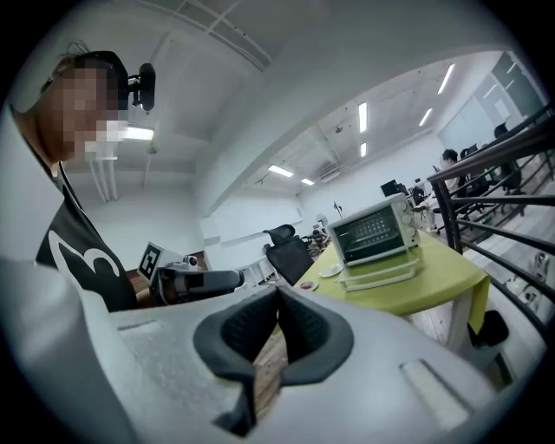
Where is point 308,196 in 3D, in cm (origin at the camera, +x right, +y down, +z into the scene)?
(147.3, -120.4, 630.1)

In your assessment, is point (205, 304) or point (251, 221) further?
point (251, 221)

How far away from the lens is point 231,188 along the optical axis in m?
2.136

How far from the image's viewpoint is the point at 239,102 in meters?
1.658

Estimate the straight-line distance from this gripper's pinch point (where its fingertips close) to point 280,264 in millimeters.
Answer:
881

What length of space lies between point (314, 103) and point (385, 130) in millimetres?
5292

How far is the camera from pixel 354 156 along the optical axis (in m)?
5.098

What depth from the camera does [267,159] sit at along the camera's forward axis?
1759 mm

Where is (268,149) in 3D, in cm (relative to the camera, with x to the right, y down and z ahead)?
(-13.2, -92.5, 156.7)

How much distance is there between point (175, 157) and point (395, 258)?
3470 millimetres

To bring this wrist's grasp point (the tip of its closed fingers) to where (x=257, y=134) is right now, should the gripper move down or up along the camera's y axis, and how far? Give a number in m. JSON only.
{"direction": "up", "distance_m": 1.232}

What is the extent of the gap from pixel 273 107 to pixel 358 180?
213.56 inches

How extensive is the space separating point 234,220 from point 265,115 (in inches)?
106.58

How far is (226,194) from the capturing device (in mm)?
2252

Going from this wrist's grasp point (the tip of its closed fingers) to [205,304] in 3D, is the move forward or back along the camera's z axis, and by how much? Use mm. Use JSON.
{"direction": "back", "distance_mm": 41}

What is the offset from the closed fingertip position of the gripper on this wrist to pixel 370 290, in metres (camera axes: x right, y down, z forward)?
(0.349, 0.205, 0.284)

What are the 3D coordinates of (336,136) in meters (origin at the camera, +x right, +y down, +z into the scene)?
(2.001, -2.932, 3.861)

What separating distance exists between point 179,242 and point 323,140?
16.086ft

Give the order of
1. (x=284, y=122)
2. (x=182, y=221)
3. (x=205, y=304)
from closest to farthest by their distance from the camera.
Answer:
(x=205, y=304) → (x=284, y=122) → (x=182, y=221)

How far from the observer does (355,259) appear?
657 millimetres

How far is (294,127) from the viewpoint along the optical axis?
1.338 metres

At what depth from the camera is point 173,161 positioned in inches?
86.30

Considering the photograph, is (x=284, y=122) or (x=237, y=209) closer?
(x=284, y=122)

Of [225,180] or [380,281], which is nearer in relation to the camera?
[380,281]

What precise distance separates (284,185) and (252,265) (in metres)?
3.631

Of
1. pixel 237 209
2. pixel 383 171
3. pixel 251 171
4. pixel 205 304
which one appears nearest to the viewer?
pixel 205 304

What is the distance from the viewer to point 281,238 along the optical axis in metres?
1.140
